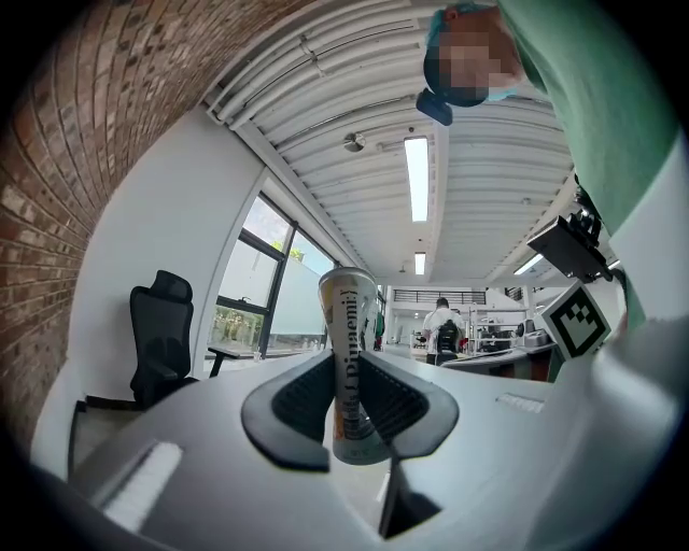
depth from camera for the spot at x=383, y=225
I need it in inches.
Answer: Approx. 112.0 inches.
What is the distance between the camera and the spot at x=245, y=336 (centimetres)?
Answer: Approx. 184.9 centimetres.
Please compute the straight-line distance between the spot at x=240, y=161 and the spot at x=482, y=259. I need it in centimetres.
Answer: Approx. 494.8 centimetres.
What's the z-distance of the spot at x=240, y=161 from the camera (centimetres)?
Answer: Approx. 136.8 centimetres.
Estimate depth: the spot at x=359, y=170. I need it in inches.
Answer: Approx. 72.1 inches.
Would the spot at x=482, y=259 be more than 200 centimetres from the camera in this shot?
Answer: Yes.
